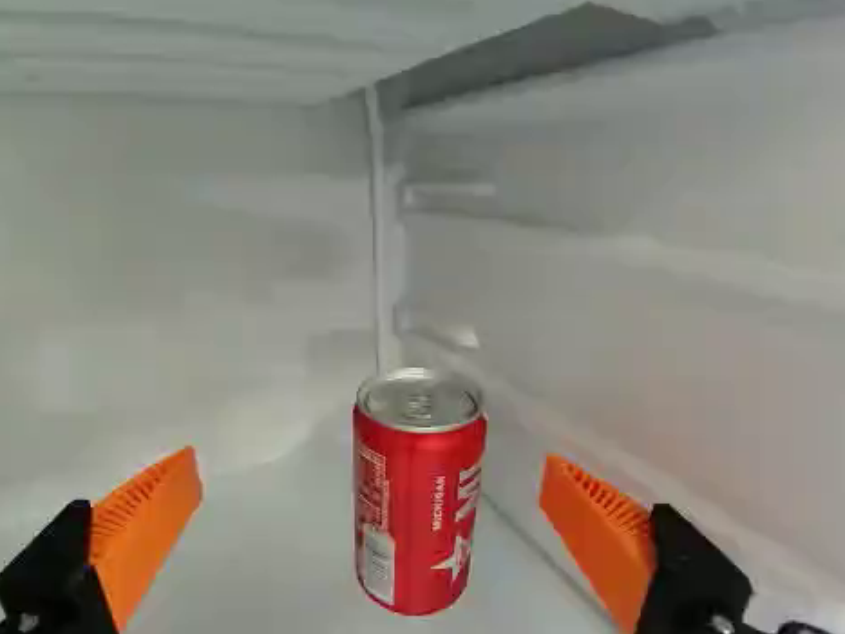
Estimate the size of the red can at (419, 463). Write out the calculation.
Actual size ≈ 11.1 cm
Edges: (419, 368), (419, 613)
Size in pixels = 613 − 368 = 245 px
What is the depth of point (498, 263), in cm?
22.7
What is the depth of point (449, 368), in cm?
28.3
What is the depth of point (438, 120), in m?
0.25
